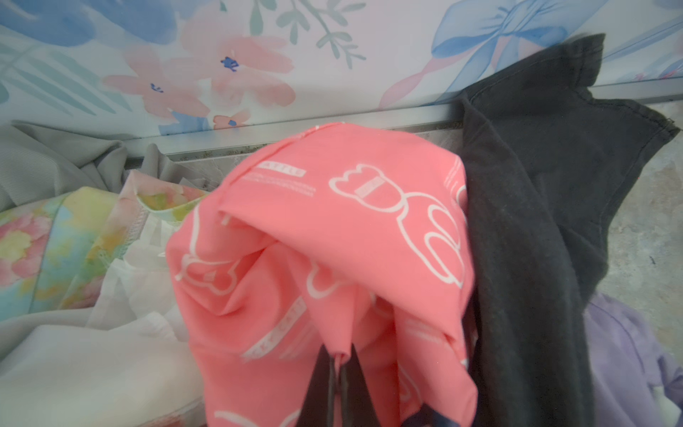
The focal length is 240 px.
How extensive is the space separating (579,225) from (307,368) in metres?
0.277

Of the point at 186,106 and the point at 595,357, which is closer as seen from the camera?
the point at 595,357

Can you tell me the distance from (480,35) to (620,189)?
206mm

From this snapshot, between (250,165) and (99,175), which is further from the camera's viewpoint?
(99,175)

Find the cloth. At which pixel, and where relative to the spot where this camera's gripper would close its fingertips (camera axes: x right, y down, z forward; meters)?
(333, 240), offset (0.000, -0.044, -0.014)

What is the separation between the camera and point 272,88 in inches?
8.63

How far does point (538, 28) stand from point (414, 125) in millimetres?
121

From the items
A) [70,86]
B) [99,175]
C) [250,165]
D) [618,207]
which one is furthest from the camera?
[618,207]

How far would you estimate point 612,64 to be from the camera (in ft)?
0.890

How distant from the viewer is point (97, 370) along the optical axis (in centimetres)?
10.7

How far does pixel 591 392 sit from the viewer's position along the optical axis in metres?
0.090

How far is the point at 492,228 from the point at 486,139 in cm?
8.7

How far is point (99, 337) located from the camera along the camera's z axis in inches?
4.55

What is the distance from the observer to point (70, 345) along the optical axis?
108mm

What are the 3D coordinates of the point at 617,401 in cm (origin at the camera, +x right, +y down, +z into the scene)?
(12.3, 7.5, 10.4)

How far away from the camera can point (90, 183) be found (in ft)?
0.666

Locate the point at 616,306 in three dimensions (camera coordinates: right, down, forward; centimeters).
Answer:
(16.8, 4.9, 14.3)

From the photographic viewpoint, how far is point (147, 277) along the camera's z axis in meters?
0.149
